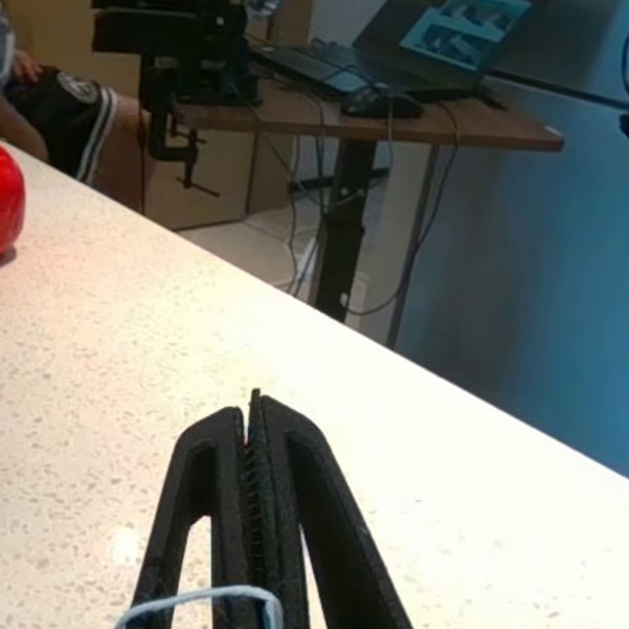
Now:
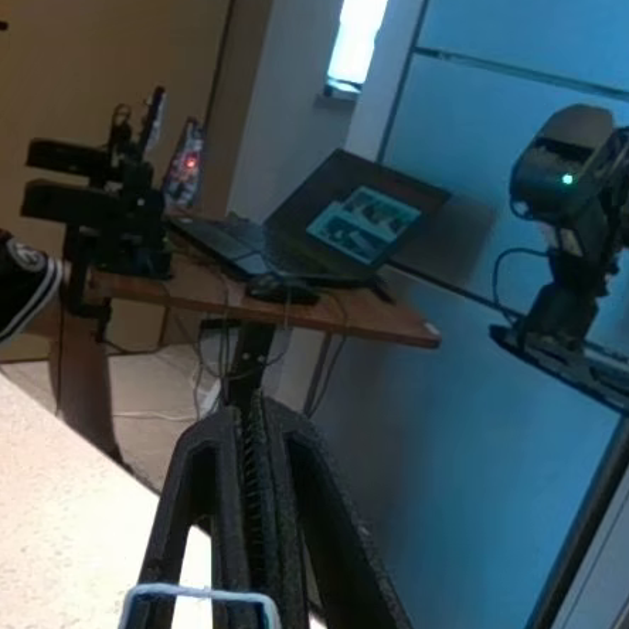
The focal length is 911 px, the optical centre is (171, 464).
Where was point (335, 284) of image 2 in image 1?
[438, 94]
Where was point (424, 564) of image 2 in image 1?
[549, 402]
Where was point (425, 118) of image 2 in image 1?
out of view
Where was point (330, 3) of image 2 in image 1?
out of view
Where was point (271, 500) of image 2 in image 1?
on the gripper
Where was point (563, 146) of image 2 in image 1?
out of view
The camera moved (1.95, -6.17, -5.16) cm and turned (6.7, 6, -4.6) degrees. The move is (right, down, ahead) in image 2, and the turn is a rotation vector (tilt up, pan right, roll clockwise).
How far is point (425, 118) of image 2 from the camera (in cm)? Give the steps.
Match in image 1: out of view, so can't triangulate
Depth by eye ~ 162.3 cm
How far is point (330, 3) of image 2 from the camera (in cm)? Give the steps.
Match in image 1: out of view, so can't triangulate
Depth by eye ~ 316.8 cm
